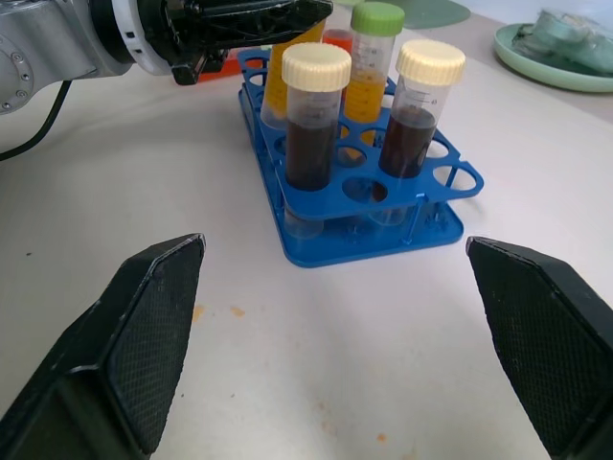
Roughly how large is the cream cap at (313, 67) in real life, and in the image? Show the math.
Actual size ≈ 3.2 cm
Edges: (282, 67), (351, 67)
Size in pixels = 351 − 282 = 69 px
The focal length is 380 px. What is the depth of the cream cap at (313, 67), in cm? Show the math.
Depth = focal length × actual size / size in pixels = 380 × 3.2 / 69 = 17.6 cm
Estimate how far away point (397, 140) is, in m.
0.22
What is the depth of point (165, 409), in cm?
7.4
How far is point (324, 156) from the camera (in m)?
0.21
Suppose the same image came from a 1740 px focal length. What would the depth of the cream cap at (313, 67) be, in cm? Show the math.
Depth = focal length × actual size / size in pixels = 1740 × 3.2 / 69 = 80.7 cm
